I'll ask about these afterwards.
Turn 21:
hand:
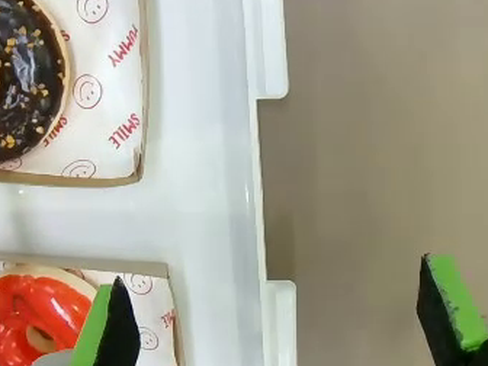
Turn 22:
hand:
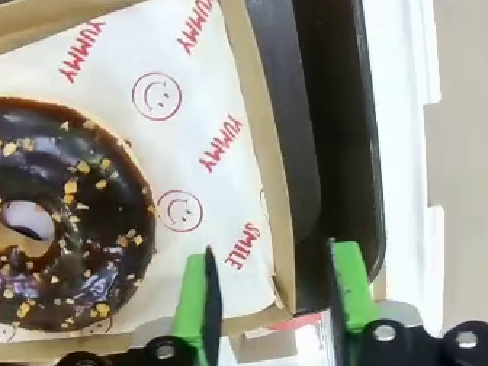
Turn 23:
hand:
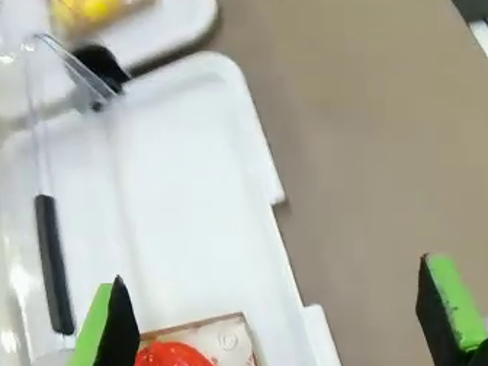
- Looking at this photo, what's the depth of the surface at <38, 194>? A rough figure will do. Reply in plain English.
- The camera is 328 millimetres from the surface at <38, 194>.
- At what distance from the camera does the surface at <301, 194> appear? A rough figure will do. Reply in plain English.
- Depth: 496 millimetres.
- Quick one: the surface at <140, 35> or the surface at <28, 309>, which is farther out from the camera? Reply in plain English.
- The surface at <140, 35> is the more distant one.
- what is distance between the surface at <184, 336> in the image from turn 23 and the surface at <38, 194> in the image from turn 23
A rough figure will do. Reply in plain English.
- That's roughly 204 millimetres.
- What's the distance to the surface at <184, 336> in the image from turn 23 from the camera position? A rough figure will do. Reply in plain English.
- Roughly 461 millimetres.
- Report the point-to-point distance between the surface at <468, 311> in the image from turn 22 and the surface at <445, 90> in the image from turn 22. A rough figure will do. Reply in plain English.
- Looks like 262 millimetres.
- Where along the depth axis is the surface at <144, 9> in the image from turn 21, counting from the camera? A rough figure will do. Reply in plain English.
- The surface at <144, 9> in the image from turn 21 sits about 241 millimetres away.
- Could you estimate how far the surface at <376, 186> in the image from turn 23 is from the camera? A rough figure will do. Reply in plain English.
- It's about 482 millimetres away.
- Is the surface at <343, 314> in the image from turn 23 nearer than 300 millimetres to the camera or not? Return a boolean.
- false
